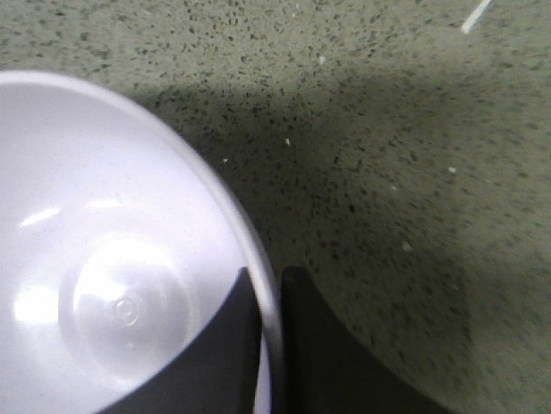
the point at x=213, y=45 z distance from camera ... 180 millimeters
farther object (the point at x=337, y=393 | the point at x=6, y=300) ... the point at x=6, y=300
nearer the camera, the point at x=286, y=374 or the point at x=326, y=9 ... the point at x=286, y=374
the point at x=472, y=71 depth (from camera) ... 183 millimeters
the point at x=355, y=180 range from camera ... 179 millimeters
